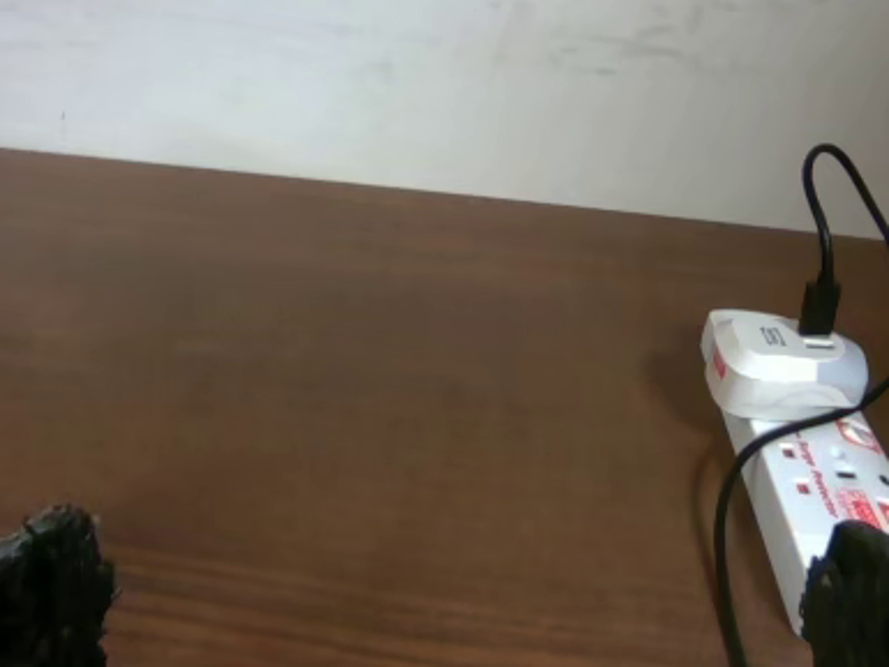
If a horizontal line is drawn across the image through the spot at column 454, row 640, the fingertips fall above it.
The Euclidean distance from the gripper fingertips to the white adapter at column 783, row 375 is 29.1 centimeters.
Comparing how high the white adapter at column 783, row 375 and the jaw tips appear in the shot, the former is higher.
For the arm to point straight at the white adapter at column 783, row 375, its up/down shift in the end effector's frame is 11.4 centimeters down.
